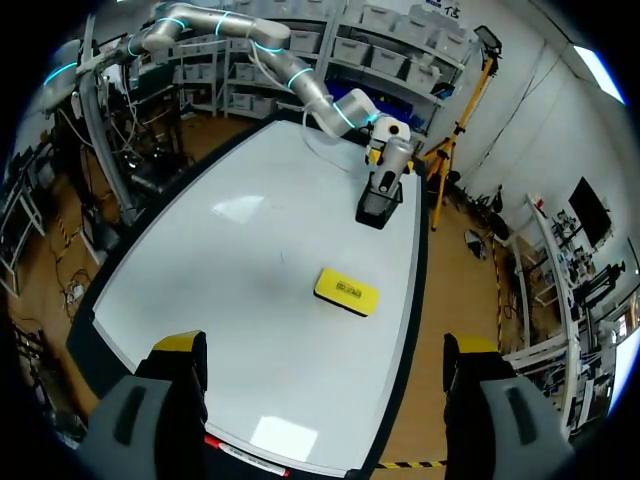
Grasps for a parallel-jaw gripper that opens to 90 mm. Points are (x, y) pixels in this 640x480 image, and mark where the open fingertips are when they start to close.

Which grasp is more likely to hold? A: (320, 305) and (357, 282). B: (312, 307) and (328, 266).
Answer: A

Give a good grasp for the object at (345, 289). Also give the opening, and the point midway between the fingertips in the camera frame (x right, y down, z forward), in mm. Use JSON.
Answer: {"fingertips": [[339, 319], [355, 276]], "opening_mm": 89, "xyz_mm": [40, 93, 367]}

